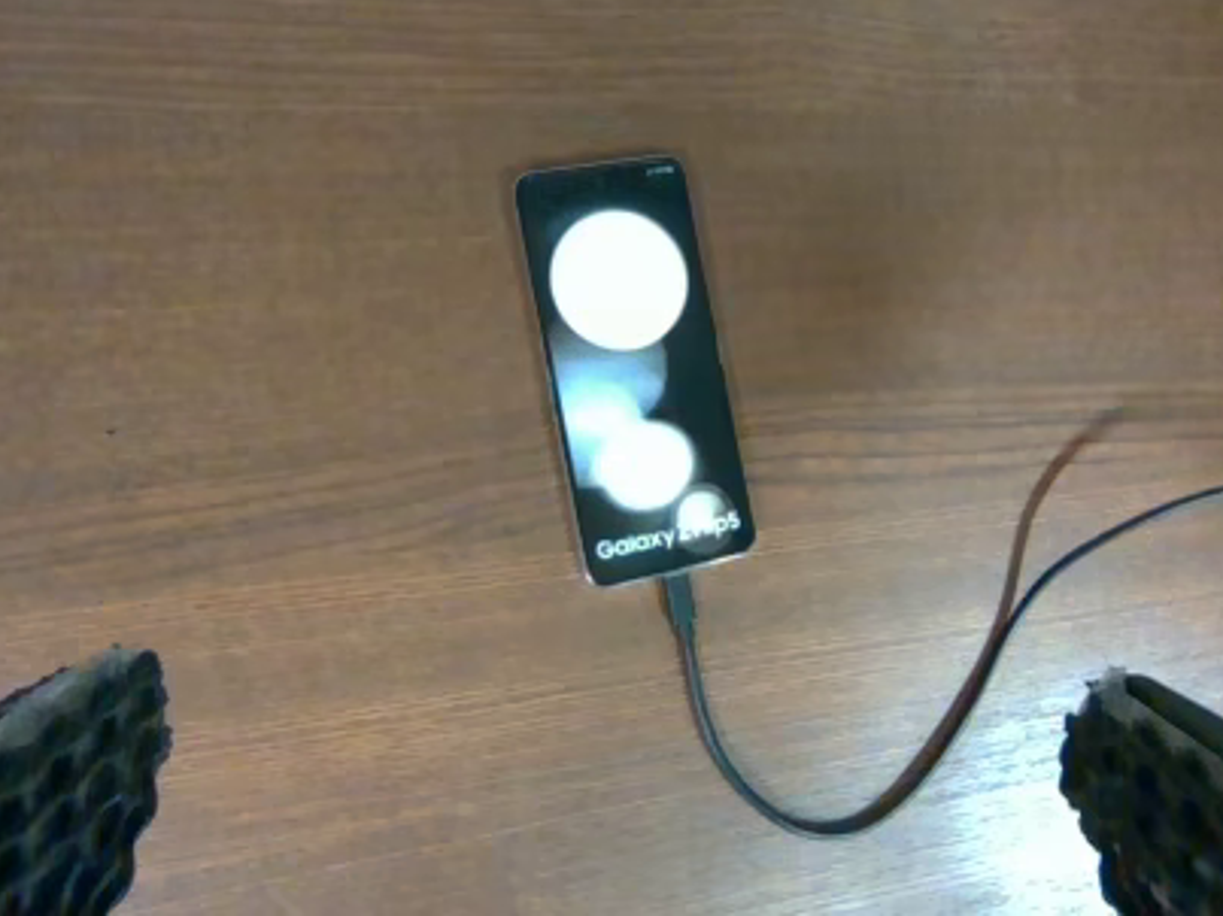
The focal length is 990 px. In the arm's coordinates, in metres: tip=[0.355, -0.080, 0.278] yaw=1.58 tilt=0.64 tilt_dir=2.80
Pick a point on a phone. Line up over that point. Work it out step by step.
Phone: at (660, 508)
Spot straight below the gripper: (446, 558)
Offset right in the image ~ 0.083 m
Offset up in the image ~ 0.020 m
Image right, in the arm's axes = (cos(yaw), sin(yaw)) = (cos(1.58), sin(1.58)) = (-0.009, 1.000)
Image up, in the arm's axes = (-sin(yaw), cos(yaw)) = (-1.000, -0.009)
Move = offset right * image right + offset up * image up = 0.083 * (-0.009, 1.000) + 0.020 * (-1.000, -0.009) = (-0.021, 0.083) m
Goal = tip + move = (0.355, -0.080) + (-0.021, 0.083) = (0.334, 0.003) m
Length of the move = sqrt((-0.021)**2 + 0.083**2) = 0.086 m
Lined up before moving (within 0.02 m)? 0.086 >= 0.02, so no
